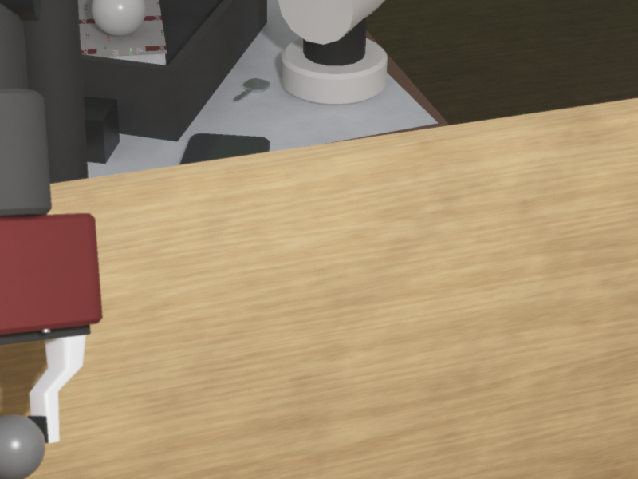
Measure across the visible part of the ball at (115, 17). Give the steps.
Physical span ~ 5.2 cm
Opposite edges: (93, 17), (143, 17)
Span in pixels = 143 - 93 = 50 px
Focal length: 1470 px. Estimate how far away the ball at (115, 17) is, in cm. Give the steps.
Depth = focal length * physical span / span in pixels = 1470 * 5.2 / 50 = 152.9 cm
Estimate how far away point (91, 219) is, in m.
0.826
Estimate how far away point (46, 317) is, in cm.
79.7
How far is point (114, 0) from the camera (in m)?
1.521
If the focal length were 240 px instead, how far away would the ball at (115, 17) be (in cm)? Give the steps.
Depth = focal length * physical span / span in pixels = 240 * 5.2 / 50 = 25.0 cm
